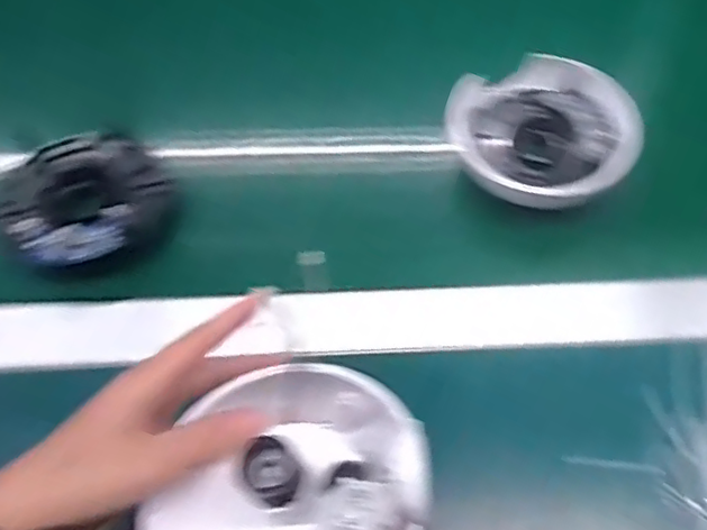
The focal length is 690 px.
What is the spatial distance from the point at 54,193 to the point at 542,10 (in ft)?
2.460

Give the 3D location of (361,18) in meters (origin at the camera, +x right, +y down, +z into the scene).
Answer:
(0.015, -0.313, 0.894)

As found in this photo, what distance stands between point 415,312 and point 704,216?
1.543 ft

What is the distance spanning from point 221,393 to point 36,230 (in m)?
0.197

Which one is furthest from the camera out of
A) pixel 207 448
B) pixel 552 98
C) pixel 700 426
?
pixel 552 98

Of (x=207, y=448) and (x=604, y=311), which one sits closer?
(x=207, y=448)

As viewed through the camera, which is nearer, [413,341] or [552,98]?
[413,341]

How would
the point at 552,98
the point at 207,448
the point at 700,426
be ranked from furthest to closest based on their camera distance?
1. the point at 552,98
2. the point at 700,426
3. the point at 207,448

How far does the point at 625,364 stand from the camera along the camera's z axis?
1.285 feet

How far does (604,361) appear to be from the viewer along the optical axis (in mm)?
394

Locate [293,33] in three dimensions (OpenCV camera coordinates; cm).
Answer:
(-6.5, -28.0, 86.5)

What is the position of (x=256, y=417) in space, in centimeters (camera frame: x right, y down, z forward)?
(-4.3, 7.2, 33.9)

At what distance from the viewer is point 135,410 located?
1.087ft

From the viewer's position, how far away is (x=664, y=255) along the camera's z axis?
74.1 cm

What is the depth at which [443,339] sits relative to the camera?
417mm

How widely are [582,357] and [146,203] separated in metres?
0.291

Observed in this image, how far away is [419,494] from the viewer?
0.951 ft

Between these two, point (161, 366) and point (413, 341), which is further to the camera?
point (413, 341)

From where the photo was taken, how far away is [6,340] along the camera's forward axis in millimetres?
459

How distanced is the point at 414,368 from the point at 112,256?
20.2cm

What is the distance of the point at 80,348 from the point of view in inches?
18.15

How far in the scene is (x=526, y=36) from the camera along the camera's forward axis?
3.259 ft

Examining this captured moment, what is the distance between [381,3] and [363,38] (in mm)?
50
